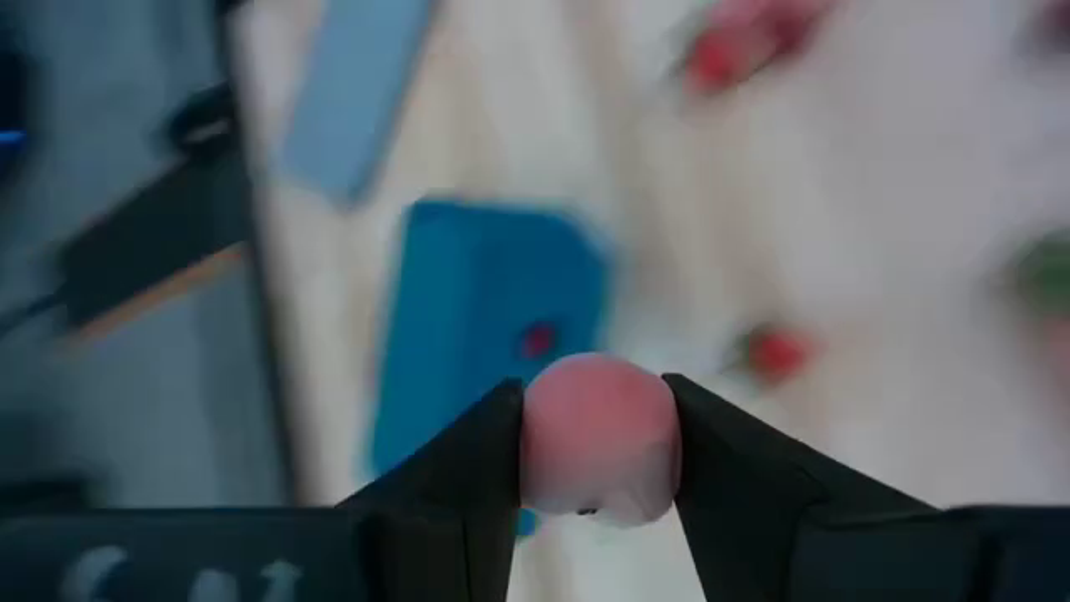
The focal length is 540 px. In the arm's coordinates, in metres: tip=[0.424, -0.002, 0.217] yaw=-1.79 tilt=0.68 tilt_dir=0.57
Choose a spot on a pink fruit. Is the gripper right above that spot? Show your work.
Pink fruit: pixel (597, 438)
Spot straight below the gripper: (590, 400)
Error right in the image ~ 0.009 m
Error up in the image ~ -0.005 m
Image right, in the arm's axes = (cos(yaw), sin(yaw)) = (cos(-1.79), sin(-1.79)) = (-0.217, -0.976)
Image up, in the arm's axes = (-sin(yaw), cos(yaw)) = (0.976, -0.217)
Move = error right * image right + error up * image up = 0.009 * (-0.217, -0.976) + (-0.005) * (0.976, -0.217) = (-0.007, -0.008) m
Target = tip + move = (0.424, -0.002) + (-0.007, -0.008) = (0.417, -0.010) m
Distance to move = sqrt((-0.007)**2 + (-0.008)**2) = 0.011 m
Lined up (within 0.02 m)? 0.011 < 0.02, so yes
